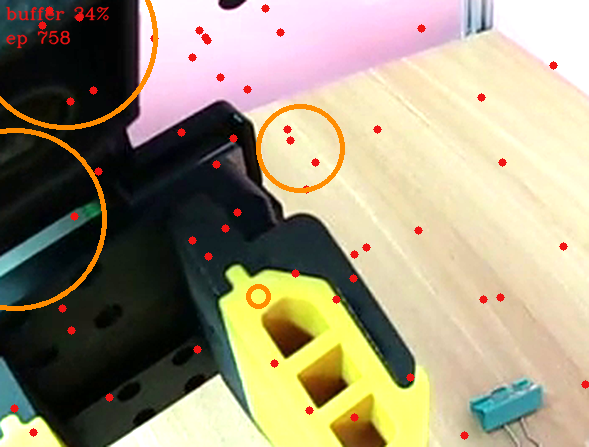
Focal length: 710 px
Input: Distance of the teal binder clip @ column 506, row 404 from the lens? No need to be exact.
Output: 19in
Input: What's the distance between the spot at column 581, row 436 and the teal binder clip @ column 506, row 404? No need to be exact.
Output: 3in
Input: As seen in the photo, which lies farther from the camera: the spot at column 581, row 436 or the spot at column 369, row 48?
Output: the spot at column 369, row 48
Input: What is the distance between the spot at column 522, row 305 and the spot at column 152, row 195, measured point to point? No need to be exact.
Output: 19in
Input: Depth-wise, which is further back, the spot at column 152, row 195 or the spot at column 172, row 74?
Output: the spot at column 172, row 74
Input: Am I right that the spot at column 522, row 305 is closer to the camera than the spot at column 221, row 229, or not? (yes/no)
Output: no
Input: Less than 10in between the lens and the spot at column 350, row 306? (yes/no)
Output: yes
